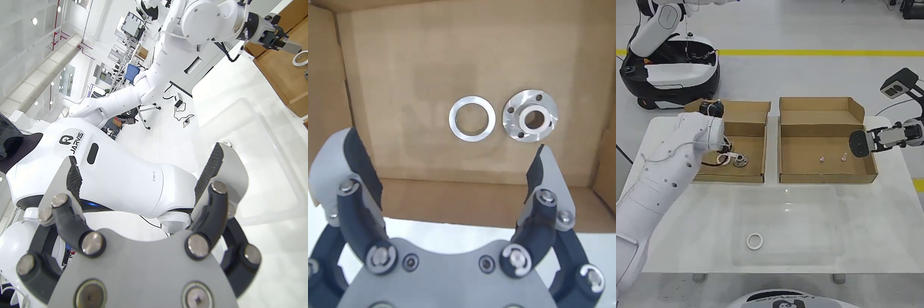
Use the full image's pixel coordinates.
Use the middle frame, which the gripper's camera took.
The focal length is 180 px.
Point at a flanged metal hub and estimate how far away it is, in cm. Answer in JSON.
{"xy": [530, 116], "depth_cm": 18.5}
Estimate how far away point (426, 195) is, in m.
0.211
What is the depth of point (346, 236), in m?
0.066
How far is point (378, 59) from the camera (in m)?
0.198
